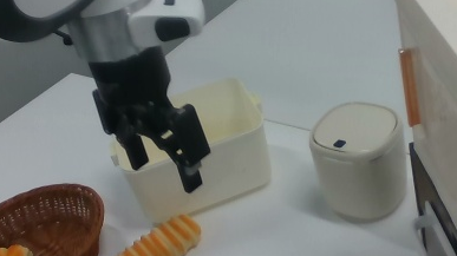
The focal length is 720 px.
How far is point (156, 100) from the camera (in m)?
0.714
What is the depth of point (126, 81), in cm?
69.4
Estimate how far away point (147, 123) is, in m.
0.731
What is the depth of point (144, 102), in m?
0.708
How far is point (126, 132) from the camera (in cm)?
78.1
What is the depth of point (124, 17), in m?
0.658
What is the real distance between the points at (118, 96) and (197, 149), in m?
0.096
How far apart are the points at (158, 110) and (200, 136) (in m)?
0.049
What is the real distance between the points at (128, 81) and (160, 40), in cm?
5.3
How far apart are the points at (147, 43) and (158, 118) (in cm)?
8.4
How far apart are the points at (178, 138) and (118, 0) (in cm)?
14.8
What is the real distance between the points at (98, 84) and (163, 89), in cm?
6.4
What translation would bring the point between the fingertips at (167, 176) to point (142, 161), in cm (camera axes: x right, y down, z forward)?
-3.2, -1.5, 2.7
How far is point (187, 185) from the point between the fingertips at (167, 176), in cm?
5.1
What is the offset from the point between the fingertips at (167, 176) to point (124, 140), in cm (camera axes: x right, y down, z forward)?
-4.8, -3.9, 0.2
